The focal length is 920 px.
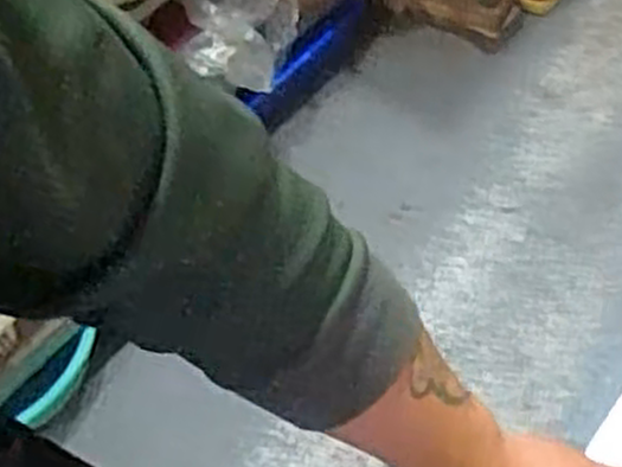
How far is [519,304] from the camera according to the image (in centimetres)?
153.4

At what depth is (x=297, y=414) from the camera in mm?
466

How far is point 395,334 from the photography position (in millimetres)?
453

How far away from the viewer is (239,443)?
58.62 inches

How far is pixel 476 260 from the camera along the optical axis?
5.227 ft

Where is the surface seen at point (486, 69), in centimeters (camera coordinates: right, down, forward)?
(35.8, -33.6, 184.6)

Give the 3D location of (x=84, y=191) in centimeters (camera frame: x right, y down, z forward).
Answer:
(-7.0, -1.5, 32.0)

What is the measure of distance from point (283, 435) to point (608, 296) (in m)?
0.56

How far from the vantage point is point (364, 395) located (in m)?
0.45

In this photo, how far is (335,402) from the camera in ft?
1.50

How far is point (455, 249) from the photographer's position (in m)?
1.61

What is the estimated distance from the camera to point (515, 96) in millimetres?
1788

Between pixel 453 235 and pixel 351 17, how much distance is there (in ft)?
1.56

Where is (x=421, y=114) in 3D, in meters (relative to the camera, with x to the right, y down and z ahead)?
(0.216, -0.232, 1.790)
